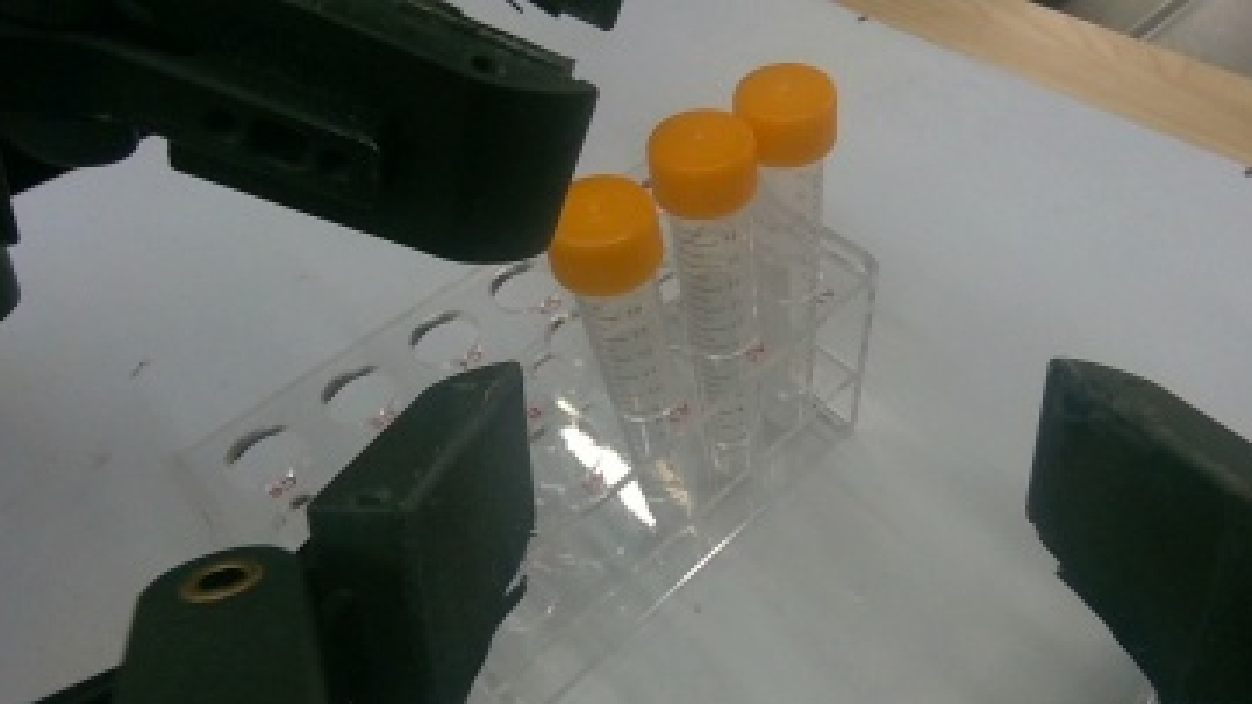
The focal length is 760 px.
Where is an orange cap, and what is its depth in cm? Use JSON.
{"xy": [608, 235], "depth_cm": 12.8}
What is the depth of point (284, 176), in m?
0.081
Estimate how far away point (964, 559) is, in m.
0.220
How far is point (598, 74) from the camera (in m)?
0.376
